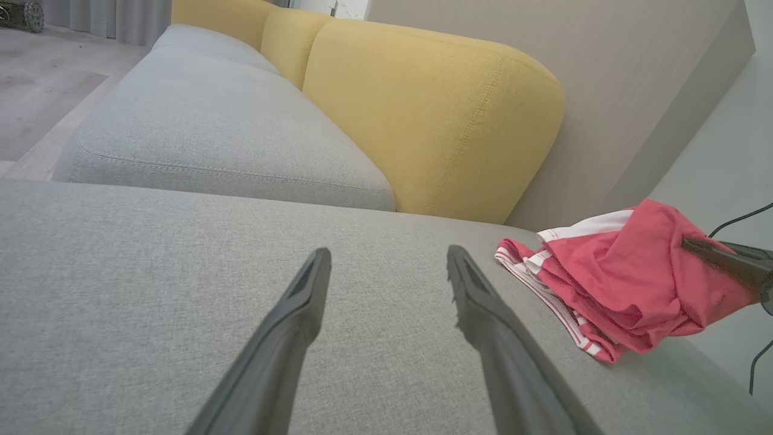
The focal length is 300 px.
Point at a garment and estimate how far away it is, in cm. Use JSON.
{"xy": [631, 292], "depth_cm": 30.4}
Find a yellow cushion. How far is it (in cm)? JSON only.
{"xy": [444, 101], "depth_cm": 60.9}
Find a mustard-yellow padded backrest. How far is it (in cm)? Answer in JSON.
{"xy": [293, 25], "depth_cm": 154.0}
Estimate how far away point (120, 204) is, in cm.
25.3
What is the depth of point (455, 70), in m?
0.601
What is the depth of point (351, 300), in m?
0.235
